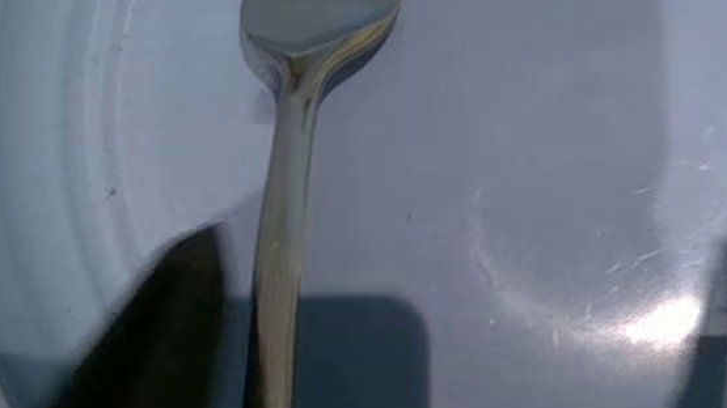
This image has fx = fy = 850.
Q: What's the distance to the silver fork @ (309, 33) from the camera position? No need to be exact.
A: ~0.14 m
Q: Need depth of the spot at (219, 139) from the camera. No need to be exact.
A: ~0.14 m
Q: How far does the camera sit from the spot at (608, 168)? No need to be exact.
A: ~0.13 m
